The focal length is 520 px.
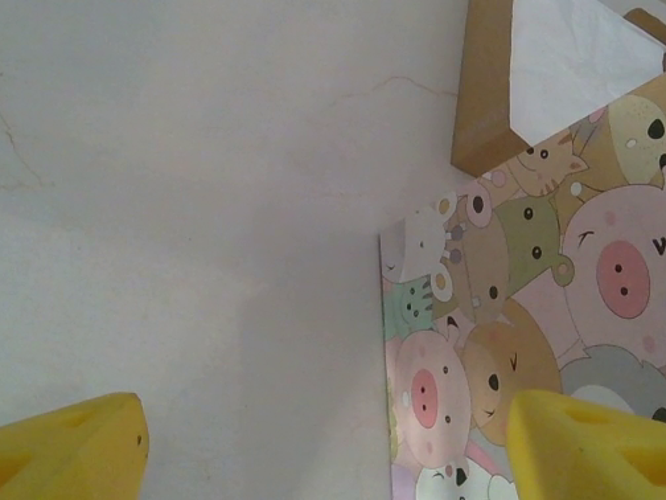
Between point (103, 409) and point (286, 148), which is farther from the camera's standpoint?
point (286, 148)

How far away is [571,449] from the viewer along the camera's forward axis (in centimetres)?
7.4

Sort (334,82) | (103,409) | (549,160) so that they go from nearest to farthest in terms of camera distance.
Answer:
1. (103,409)
2. (549,160)
3. (334,82)

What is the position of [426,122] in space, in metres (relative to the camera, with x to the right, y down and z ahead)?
(0.068, -0.093, 0.378)

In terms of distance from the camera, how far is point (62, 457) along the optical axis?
69 millimetres

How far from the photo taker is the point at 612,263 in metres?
0.186

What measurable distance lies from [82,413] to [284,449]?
0.662 ft

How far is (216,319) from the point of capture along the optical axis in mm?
270

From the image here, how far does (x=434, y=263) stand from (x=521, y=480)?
0.623 ft

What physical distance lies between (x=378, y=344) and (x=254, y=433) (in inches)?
3.51

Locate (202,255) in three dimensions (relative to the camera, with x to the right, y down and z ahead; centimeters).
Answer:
(-6.9, 0.3, 27.5)

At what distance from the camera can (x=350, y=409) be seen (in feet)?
0.960

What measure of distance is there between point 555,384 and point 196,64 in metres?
0.253

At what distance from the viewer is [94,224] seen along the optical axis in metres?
0.253

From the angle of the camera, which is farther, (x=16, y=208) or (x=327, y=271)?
(x=327, y=271)

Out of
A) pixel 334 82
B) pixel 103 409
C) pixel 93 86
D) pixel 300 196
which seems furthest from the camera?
pixel 334 82

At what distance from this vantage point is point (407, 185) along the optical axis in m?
0.354

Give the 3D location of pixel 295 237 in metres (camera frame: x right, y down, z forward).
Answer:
(-0.022, -0.008, 0.304)

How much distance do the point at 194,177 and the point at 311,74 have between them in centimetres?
11.3

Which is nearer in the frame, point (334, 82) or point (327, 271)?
point (327, 271)

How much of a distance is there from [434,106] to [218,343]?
0.779ft

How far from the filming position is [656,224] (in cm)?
17.3

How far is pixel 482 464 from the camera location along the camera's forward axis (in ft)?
0.778
